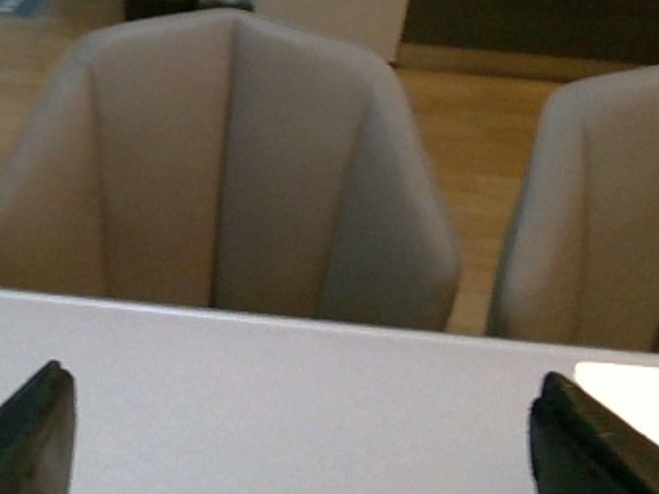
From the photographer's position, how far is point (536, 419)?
102mm

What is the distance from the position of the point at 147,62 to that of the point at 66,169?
132 mm

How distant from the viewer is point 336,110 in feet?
2.587

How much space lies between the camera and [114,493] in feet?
1.678

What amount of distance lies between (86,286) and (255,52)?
297mm

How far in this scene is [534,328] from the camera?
0.757 m

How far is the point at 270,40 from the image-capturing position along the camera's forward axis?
786 mm

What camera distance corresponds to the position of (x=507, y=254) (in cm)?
78.2

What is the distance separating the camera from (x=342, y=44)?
31.43 inches

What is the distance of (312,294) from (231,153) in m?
0.173

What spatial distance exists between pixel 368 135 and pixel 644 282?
0.325 m

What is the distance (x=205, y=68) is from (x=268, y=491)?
42.8 cm

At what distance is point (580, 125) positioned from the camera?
80.5 centimetres

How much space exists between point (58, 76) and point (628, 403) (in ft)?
1.943

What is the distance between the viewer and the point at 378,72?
793mm

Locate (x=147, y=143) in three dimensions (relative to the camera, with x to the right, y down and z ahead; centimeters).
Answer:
(-18.3, -10.4, 77.8)

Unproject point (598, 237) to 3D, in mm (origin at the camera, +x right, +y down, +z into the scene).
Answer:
(262, -10, 821)

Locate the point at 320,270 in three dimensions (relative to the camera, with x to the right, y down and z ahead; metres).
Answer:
(-0.011, 0.025, 0.839)
